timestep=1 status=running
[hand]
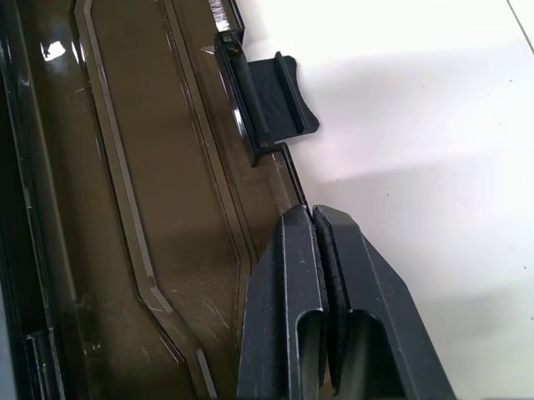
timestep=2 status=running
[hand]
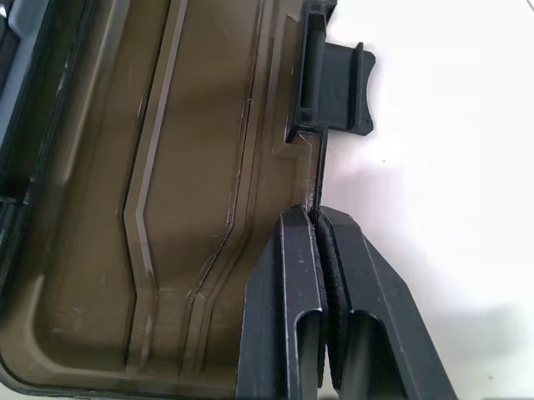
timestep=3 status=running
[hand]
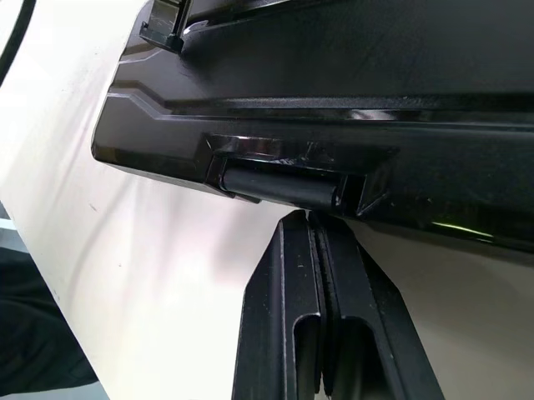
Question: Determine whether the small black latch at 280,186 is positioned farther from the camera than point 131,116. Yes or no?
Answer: no

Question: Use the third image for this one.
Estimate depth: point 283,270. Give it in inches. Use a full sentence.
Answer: From the look of it, point 283,270 is 2.6 in from the camera.

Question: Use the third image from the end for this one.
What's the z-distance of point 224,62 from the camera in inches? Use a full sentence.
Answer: The scene depth at point 224,62 is 4.4 in.

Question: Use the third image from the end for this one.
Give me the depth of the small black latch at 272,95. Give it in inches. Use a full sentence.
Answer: Along the camera's viewing axis, the small black latch at 272,95 is 4.7 in out.

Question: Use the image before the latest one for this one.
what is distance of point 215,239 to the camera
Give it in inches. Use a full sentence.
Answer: Looking through the camera, point 215,239 is about 3.9 in away.

